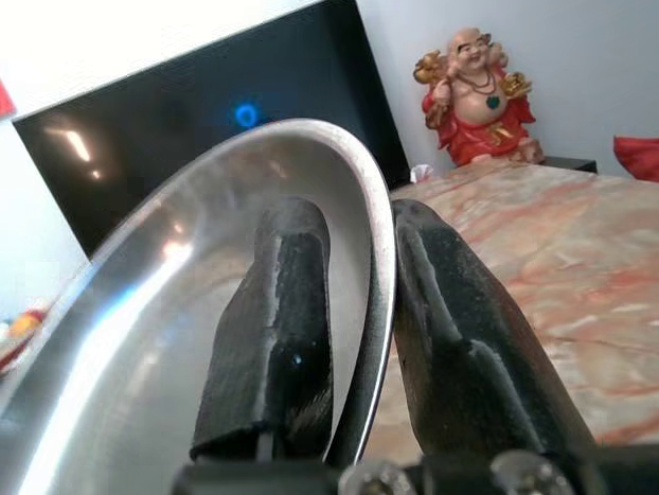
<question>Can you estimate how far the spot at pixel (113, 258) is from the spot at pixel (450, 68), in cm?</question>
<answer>124.5 cm</answer>
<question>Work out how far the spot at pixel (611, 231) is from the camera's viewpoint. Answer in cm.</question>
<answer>40.3 cm</answer>
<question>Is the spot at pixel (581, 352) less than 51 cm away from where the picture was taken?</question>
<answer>yes</answer>
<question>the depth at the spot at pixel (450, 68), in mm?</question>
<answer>1241 mm</answer>
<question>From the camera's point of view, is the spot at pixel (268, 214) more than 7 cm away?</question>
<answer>yes</answer>
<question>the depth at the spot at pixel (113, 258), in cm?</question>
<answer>21.4 cm</answer>
